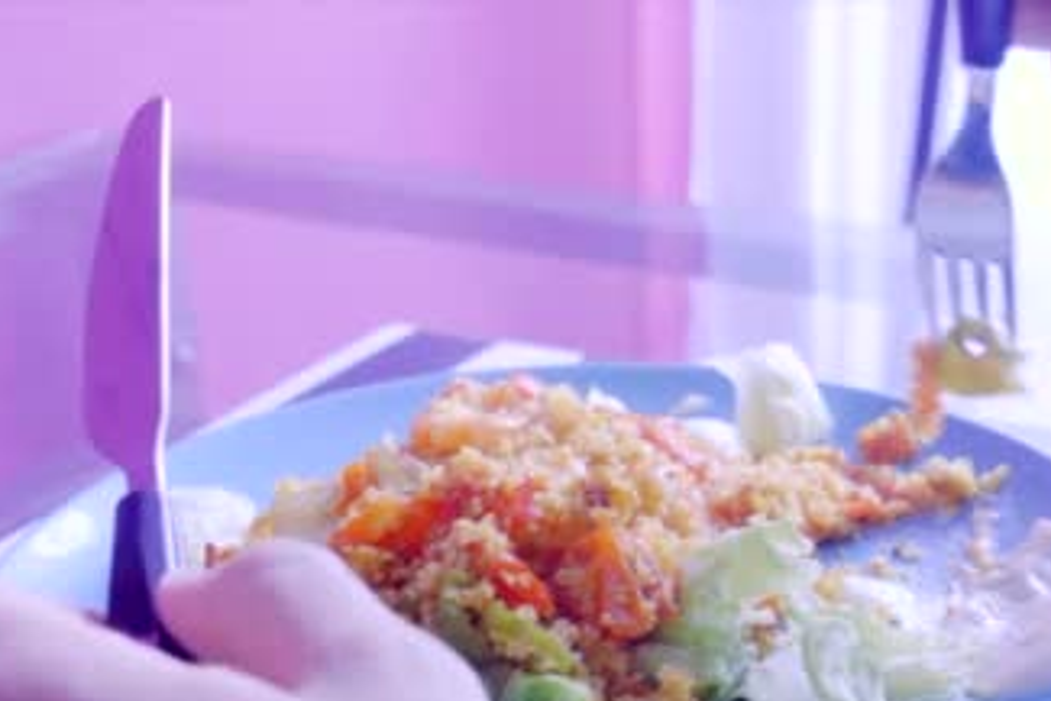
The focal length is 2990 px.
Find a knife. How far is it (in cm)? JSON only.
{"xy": [137, 363], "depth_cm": 72.9}
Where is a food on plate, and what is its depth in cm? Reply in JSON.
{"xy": [693, 586], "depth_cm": 72.4}
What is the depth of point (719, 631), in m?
0.718
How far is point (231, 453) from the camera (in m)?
0.874
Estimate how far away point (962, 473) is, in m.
0.825
